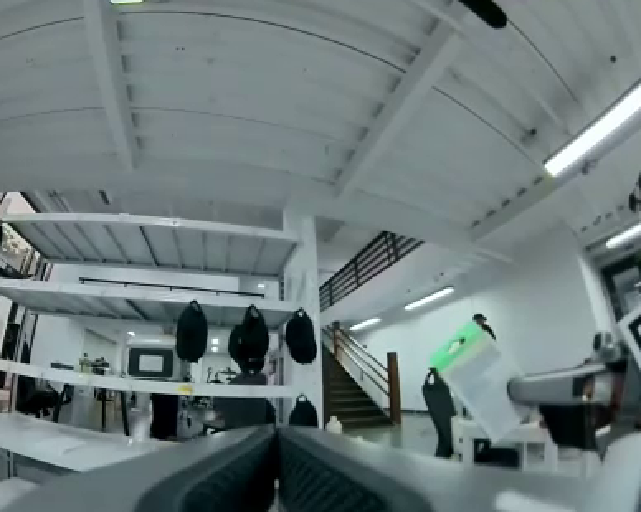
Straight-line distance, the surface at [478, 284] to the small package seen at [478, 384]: 16.6ft.
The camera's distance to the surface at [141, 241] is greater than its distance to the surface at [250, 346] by 1.1ft.
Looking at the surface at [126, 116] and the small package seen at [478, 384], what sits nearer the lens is the small package seen at [478, 384].
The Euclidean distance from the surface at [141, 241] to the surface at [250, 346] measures 3.3ft.
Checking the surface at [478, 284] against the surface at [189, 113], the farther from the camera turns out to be the surface at [478, 284].
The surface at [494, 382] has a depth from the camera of 0.8ft.
